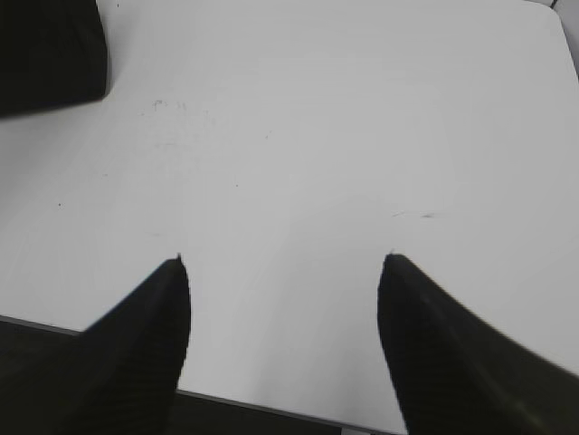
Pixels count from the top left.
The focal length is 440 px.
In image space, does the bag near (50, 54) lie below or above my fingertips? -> above
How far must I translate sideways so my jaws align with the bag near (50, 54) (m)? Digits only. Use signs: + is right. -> -0.209
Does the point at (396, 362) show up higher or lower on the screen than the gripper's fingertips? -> lower
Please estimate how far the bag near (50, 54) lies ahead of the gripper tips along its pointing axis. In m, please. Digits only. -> 0.331
